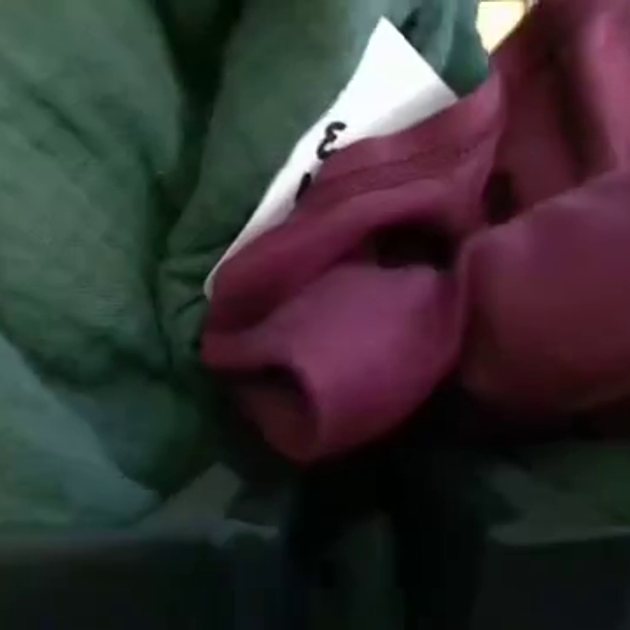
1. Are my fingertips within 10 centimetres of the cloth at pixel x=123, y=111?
Yes
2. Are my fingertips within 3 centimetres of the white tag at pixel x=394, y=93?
No
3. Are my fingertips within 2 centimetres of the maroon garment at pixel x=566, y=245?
No
